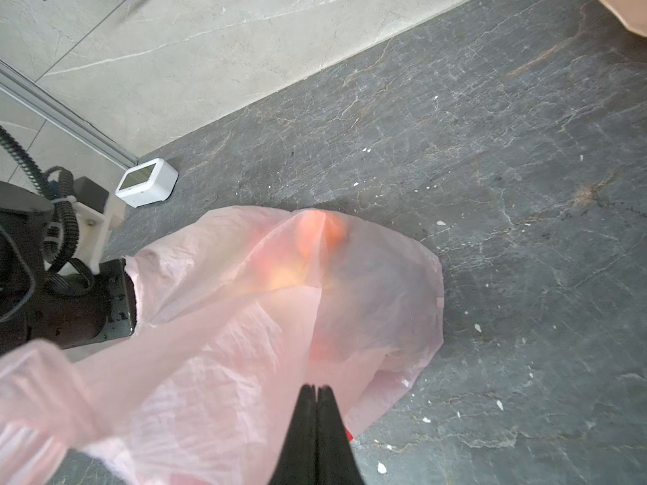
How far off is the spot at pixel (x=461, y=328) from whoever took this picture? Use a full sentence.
The range from the camera to the spot at pixel (x=461, y=328) is 10 inches.
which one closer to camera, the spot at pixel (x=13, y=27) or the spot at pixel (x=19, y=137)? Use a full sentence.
From the camera's viewpoint, the closer of the spot at pixel (x=13, y=27) and the spot at pixel (x=19, y=137) is the spot at pixel (x=13, y=27).
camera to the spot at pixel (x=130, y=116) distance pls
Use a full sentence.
The scene depth at the spot at pixel (x=130, y=116) is 26 inches.
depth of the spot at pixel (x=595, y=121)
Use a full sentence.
Measured from the camera, the spot at pixel (x=595, y=121) is 11 inches away.
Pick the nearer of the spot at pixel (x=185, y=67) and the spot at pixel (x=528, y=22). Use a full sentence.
Between the spot at pixel (x=185, y=67) and the spot at pixel (x=528, y=22), the one closer to the camera is the spot at pixel (x=528, y=22).
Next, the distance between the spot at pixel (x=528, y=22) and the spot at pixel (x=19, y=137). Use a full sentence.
distance from the spot at pixel (x=528, y=22) to the spot at pixel (x=19, y=137) is roughly 38 inches
